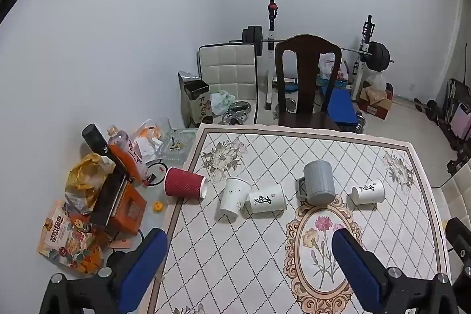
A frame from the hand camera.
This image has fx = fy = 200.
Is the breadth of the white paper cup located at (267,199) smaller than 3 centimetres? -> No
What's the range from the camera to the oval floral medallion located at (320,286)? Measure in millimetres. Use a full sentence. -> The z-distance from the camera to the oval floral medallion located at (320,286) is 396 millimetres.
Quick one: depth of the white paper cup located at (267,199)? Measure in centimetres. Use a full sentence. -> From where the picture was taken, the white paper cup located at (267,199) is about 48.9 centimetres away.
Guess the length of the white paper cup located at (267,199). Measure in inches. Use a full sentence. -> Measured along its longest side, the white paper cup located at (267,199) is about 3.4 inches.
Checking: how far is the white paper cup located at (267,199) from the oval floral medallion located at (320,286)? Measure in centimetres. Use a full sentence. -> The real-world distance between the white paper cup located at (267,199) and the oval floral medallion located at (320,286) is approximately 25.4 centimetres.
